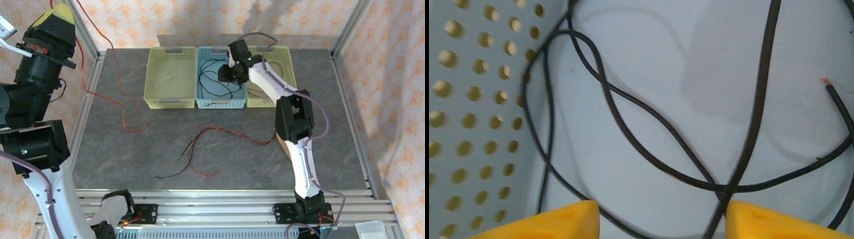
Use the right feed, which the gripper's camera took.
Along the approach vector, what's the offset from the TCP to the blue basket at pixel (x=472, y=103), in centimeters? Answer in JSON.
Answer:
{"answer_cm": 6.7}
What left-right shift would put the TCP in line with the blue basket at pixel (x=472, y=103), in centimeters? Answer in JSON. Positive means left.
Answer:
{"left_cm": 10.2}
